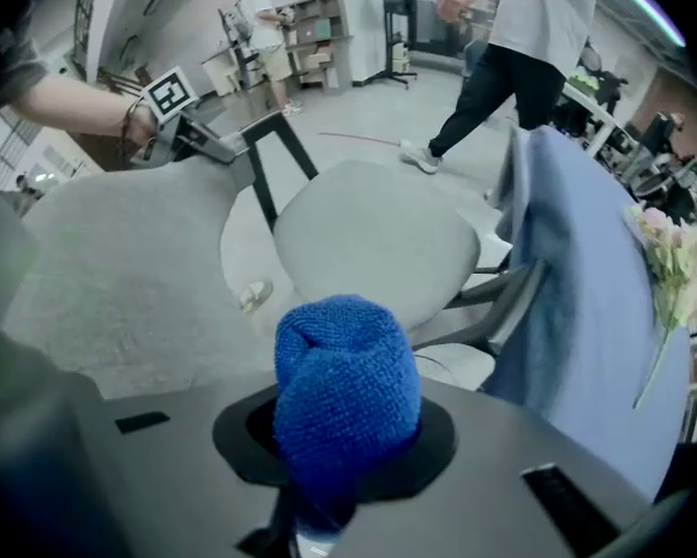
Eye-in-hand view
Query: Guess how far the spot at pixel (240, 130) is from the lens.
(A) 0.139 metres
(B) 0.464 metres
(C) 0.254 metres
Result: (C)
Query: Along the camera's optical axis, how much farther is the spot at pixel (406, 136) than the spot at pixel (204, 228)?
(A) 4.348 metres
(B) 9.305 metres
(C) 2.031 metres
(D) 0.949 metres
Result: (D)
Query: closest to cam between the spot at pixel (257, 233) and the spot at pixel (409, 255)?
(A) the spot at pixel (257, 233)
(B) the spot at pixel (409, 255)
Result: (B)
Query: Check whether the distance from the camera to the spot at pixel (440, 171) is below 0.5 metres.
(A) Yes
(B) No
Result: (B)
Query: For this image, determine the depth of the spot at pixel (475, 196).
(A) 0.202 metres
(B) 0.095 metres
(C) 0.921 metres
(D) 0.432 metres
Result: (C)
